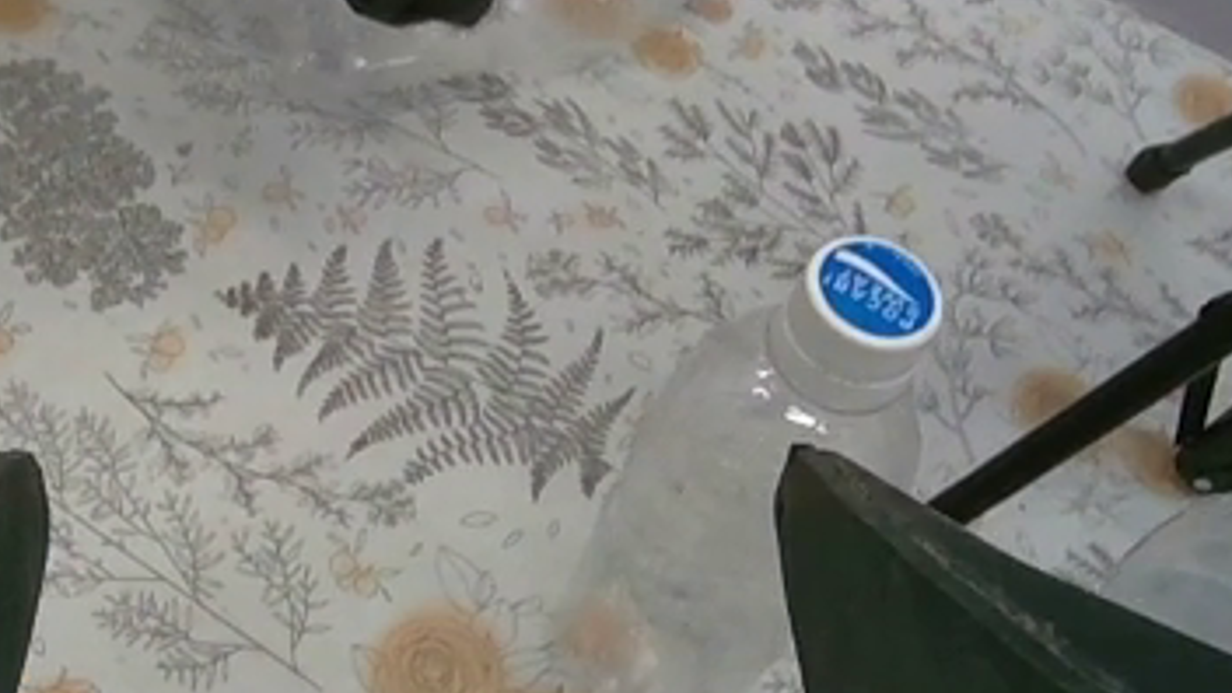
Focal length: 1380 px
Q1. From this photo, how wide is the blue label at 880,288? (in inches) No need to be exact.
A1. Approximately 1 inch

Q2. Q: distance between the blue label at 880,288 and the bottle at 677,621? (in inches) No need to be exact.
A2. Approximately 5 inches

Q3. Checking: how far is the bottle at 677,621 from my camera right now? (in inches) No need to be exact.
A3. Approximately 14 inches

